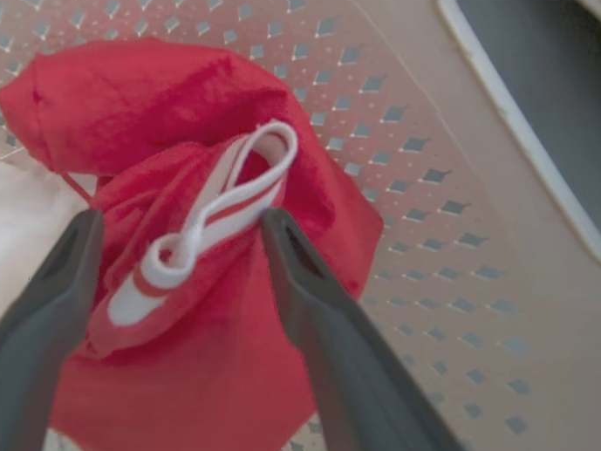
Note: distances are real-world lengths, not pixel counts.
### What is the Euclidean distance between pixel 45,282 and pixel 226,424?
7.7 centimeters

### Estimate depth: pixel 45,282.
7.2 centimeters

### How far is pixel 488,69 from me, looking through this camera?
12.3 centimeters

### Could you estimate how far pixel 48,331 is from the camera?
6.5 centimeters

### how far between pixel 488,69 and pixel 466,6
1.7 centimeters

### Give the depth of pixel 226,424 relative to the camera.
12.8 centimeters

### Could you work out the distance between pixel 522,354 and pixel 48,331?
14.4 centimeters

